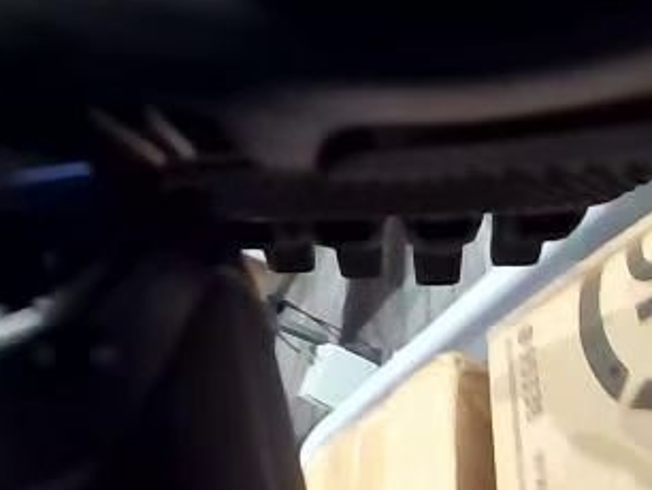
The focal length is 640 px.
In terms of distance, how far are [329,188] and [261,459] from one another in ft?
0.09

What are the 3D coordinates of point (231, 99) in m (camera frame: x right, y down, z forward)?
(-0.008, -0.012, 0.056)

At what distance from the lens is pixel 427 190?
0.07 m

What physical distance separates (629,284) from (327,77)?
15.7cm

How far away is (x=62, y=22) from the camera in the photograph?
2.02 inches

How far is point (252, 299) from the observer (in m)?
0.06

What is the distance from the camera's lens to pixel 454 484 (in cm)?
20.1

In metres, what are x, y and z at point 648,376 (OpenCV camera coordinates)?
(0.083, 0.034, 0.161)

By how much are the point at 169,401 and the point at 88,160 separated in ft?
0.07

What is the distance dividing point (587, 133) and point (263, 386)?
0.127ft

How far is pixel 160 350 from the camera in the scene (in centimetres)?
5.1

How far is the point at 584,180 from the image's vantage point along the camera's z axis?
0.07 metres

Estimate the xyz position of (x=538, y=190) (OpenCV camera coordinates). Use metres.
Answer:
(0.023, -0.006, 0.069)

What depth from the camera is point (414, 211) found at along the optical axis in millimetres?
74

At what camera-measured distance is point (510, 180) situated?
67 millimetres

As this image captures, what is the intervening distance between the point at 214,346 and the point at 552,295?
6.83 inches

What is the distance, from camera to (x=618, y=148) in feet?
0.20
